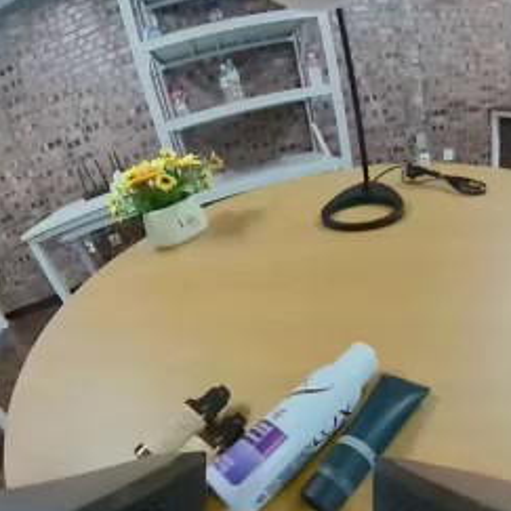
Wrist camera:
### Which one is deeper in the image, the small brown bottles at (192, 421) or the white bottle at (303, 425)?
The small brown bottles is the farther one.

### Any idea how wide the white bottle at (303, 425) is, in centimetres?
Around 3.8 centimetres across.

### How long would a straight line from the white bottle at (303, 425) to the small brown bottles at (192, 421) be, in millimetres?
They're about 85 millimetres apart.

